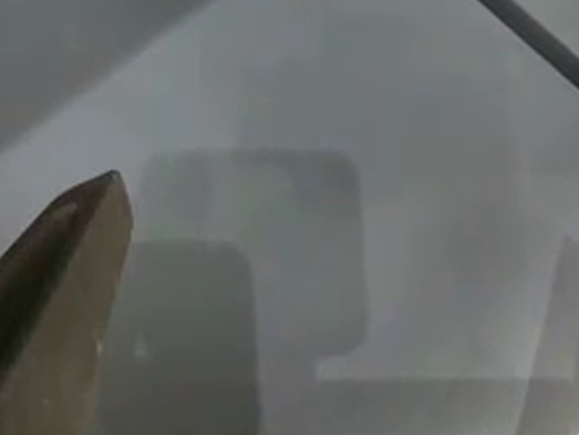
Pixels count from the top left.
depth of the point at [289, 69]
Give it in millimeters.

207 millimeters

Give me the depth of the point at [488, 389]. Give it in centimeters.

17 centimeters

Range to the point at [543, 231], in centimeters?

19 centimeters

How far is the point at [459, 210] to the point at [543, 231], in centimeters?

2 centimeters

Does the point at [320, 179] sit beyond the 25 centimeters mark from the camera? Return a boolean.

false

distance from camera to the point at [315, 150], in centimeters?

20 centimeters

